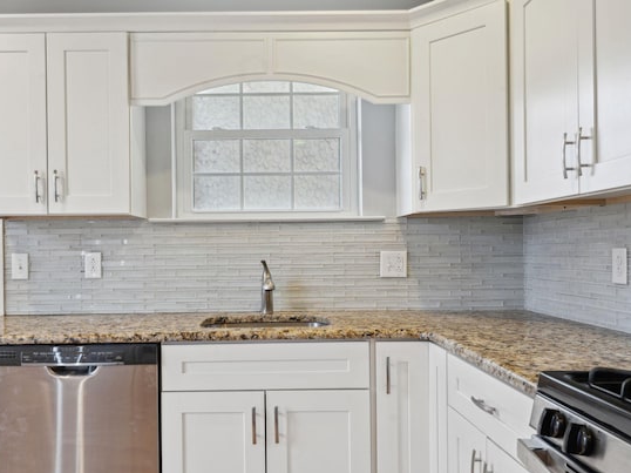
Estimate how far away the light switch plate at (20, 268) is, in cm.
228.9
